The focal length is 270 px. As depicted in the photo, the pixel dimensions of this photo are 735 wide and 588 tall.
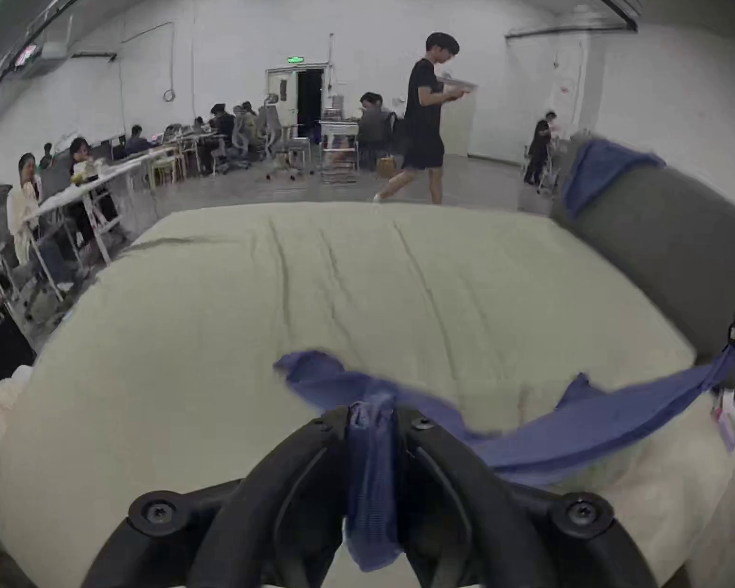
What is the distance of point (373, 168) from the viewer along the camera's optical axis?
12.365 ft

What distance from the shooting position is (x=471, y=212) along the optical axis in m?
1.11

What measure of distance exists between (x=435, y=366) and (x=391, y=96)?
6.85 metres

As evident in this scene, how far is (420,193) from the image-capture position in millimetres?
3137

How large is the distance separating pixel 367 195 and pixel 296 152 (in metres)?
1.39

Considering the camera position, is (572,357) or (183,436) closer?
(183,436)

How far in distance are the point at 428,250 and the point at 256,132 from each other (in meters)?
4.43

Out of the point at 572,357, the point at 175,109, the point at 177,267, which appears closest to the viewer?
the point at 572,357

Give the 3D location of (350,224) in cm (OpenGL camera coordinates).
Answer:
(-6.0, 24.0, -90.4)

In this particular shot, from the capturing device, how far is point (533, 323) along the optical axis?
539 mm

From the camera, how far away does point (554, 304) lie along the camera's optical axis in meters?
0.60

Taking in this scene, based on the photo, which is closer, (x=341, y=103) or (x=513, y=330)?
(x=513, y=330)

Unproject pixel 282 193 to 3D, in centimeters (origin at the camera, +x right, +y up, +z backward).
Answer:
(-98.5, 116.7, -287.8)

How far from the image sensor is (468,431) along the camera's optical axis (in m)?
0.35

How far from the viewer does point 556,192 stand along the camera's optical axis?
1083 mm

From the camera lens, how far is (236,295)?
0.57m

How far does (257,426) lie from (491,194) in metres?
4.13

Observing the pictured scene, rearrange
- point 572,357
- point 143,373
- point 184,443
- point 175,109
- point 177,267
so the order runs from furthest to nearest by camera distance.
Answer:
point 175,109
point 177,267
point 572,357
point 143,373
point 184,443

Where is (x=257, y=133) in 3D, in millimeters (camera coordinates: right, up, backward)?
(-1855, 2694, -3746)

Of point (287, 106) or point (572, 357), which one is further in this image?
point (287, 106)

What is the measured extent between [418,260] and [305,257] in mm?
310

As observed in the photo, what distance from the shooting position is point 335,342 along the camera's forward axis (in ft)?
1.59

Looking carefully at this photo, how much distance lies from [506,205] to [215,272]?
352.8cm
